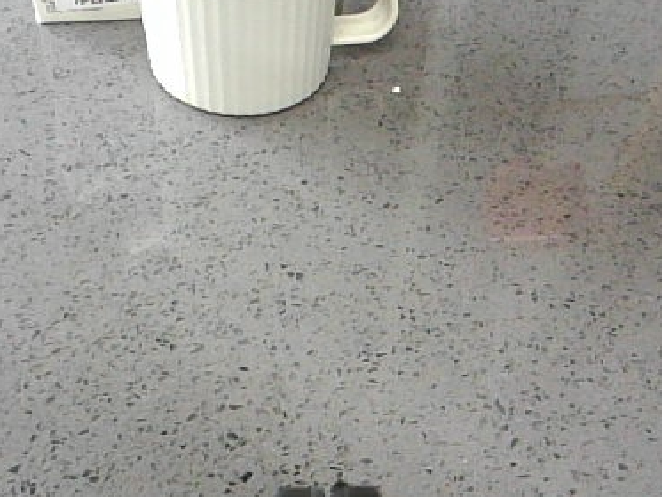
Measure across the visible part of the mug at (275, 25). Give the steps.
True span ≈ 9.8 cm
Endpoints: (144, 25), (394, 25)
Span in the image = 394 - 144 = 250 px
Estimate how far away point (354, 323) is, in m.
0.272
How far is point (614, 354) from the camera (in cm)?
27.1
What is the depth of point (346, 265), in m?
0.288
